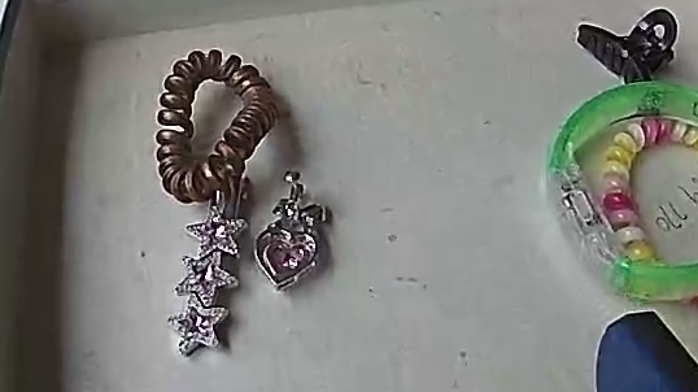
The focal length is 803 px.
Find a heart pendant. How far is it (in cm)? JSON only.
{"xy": [297, 242], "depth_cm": 23.2}
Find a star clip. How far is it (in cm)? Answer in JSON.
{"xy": [206, 287], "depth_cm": 22.2}
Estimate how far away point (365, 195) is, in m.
0.25
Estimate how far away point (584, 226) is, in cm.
21.6
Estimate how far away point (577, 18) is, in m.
0.30
